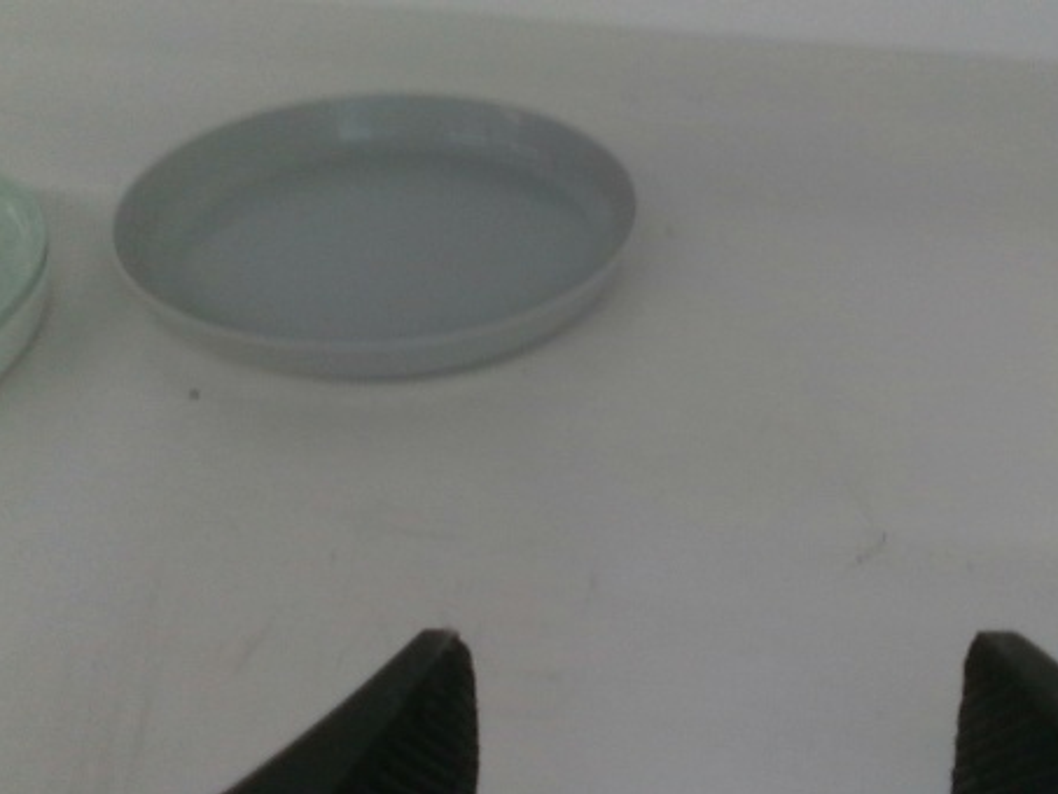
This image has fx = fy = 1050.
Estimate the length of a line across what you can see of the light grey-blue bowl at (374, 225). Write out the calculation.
Actual span ≈ 17.9 cm
Opposite edges: (115, 237), (629, 237)
Apparent span = 629 - 115 = 514 px
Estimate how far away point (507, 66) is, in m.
0.540
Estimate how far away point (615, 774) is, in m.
0.247
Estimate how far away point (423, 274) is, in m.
0.390
